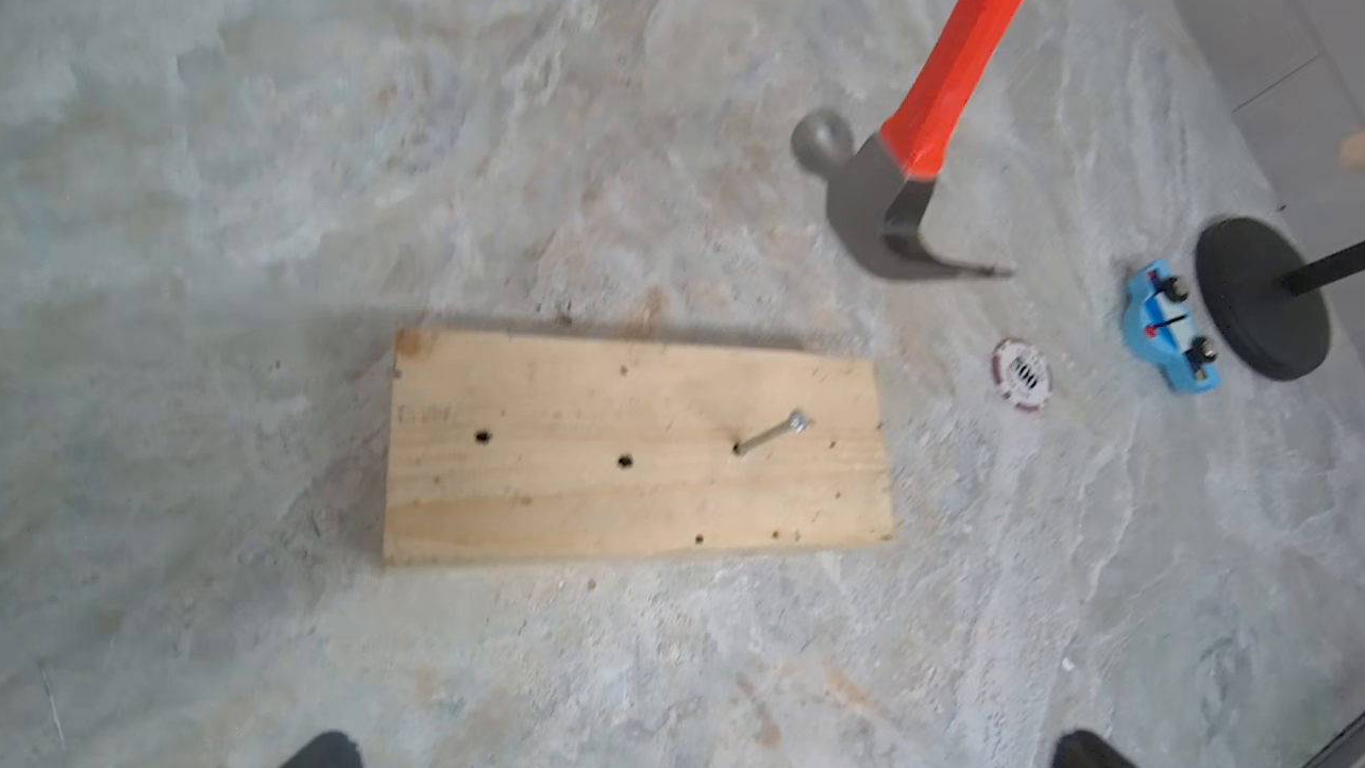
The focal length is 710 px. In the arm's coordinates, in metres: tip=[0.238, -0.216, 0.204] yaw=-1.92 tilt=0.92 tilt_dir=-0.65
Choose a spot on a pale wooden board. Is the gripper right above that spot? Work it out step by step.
Pale wooden board: pixel (536, 494)
Spot straight below the gripper: (517, 702)
Error right in the image ≈ -0.005 m (as if seen from straight overhead; perspective puts the point's pixel right of the landing spot)
Error up in the image ≈ 0.062 m
Image right, in the arm's axes = (cos(yaw), sin(yaw)) = (cos(-1.92), sin(-1.92)) = (-0.342, -0.940)
Image up, in the arm's axes = (-sin(yaw), cos(yaw)) = (0.940, -0.342)
Move = error right × image right + error up × image up = -0.005 × (-0.342, -0.940) + 0.062 × (0.940, -0.342) = (0.060, -0.017) m
Target = tip + move = (0.238, -0.216) + (0.060, -0.017) = (0.298, -0.233) m
Length of the move = √(0.060² + (-0.017)²) = 0.062 m
Lined up (within 0.02 m)? 0.062 ≥ 0.02, so no
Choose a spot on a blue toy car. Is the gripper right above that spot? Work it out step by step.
Blue toy car: pixel (1159, 334)
Spot straight below the gripper: (517, 702)
Error right in the image ≈ 0.358 m
Error up in the image ≈ 0.181 m
Image right, in the arm's axes = (cos(yaw), sin(yaw)) = (cos(-1.92), sin(-1.92)) = (-0.342, -0.940)
Image up, in the arm's axes = (-sin(yaw), cos(yaw)) = (0.940, -0.342)
Move = error right × image right + error up × image up = 0.358 × (-0.342, -0.940) + 0.181 × (0.940, -0.342) = (0.048, -0.398) m
Target = tip + move = (0.238, -0.216) + (0.048, -0.398) = (0.286, -0.614) m
Length of the move = √(0.048² + (-0.398)²) = 0.401 m
Lined up (within 0.02 m)? 0.401 ≥ 0.02, so no
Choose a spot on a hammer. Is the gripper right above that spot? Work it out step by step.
Hammer: pixel (882, 183)
Spot straight below the gripper: (517, 702)
Error right in the image ≈ 0.083 m
Error up in the image ≈ 0.143 m
Image right, in the arm's axes = (cos(yaw), sin(yaw)) = (cos(-1.92), sin(-1.92)) = (-0.342, -0.940)
Image up, in the arm's axes = (-sin(yaw), cos(yaw)) = (0.940, -0.342)
Move = error right × image right + error up × image up = 0.083 × (-0.342, -0.940) + 0.143 × (0.940, -0.342) = (0.106, -0.127) m
Target = tip + move = (0.238, -0.216) + (0.106, -0.127) = (0.344, -0.343) m
Length of the move = √(0.106² + (-0.127)²) = 0.165 m
Lined up (within 0.02 m)? 0.165 ≥ 0.02, so no
